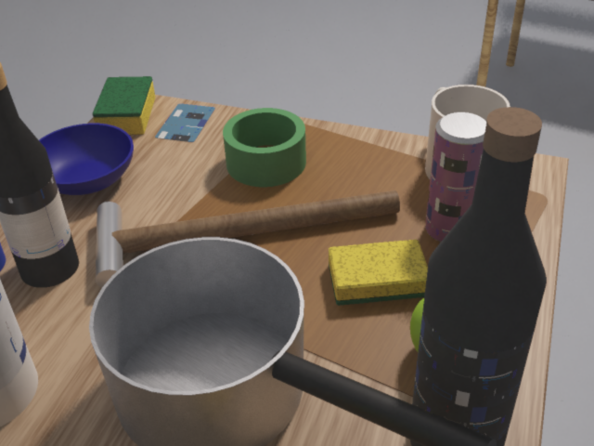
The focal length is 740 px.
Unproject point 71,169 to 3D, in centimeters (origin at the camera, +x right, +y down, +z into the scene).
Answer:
(-27.4, -6.5, 90.4)

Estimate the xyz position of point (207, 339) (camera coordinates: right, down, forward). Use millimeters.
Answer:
(-83, 108, 688)

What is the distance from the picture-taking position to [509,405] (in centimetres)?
53.0

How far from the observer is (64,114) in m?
2.376

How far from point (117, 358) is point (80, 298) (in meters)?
0.117

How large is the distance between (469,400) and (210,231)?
360mm

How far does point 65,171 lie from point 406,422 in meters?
0.577

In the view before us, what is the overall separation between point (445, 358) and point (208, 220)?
35.8 cm

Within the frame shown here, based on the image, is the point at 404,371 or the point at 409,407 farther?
the point at 404,371

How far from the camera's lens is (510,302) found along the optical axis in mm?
455

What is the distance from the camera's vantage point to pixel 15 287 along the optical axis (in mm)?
756

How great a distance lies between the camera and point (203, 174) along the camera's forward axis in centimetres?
89.5

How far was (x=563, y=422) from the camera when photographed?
144.5cm

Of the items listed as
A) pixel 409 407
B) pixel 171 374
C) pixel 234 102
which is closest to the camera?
pixel 409 407

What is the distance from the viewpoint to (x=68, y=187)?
32.58 inches

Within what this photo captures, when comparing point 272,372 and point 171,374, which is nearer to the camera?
point 272,372

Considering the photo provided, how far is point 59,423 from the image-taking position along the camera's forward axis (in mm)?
629
